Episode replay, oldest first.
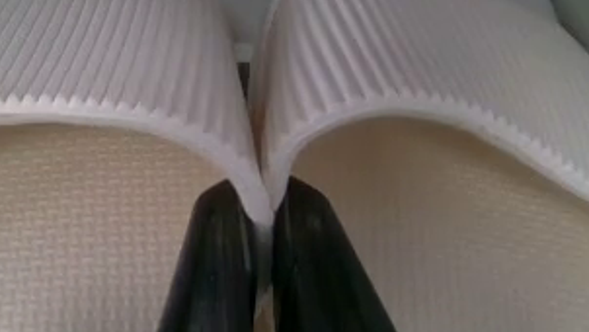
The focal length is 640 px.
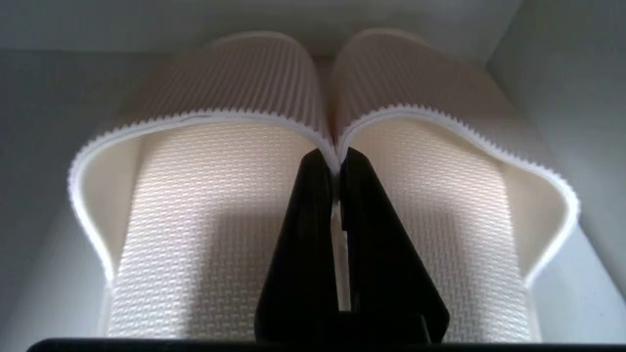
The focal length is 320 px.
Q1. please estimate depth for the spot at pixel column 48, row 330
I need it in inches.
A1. roughly 6.7 inches

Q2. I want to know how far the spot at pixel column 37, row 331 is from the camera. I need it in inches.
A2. roughly 6.8 inches

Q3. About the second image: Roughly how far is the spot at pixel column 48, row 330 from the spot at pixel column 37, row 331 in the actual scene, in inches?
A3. roughly 0.4 inches

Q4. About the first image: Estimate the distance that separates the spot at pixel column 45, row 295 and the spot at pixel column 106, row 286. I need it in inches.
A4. roughly 0.7 inches

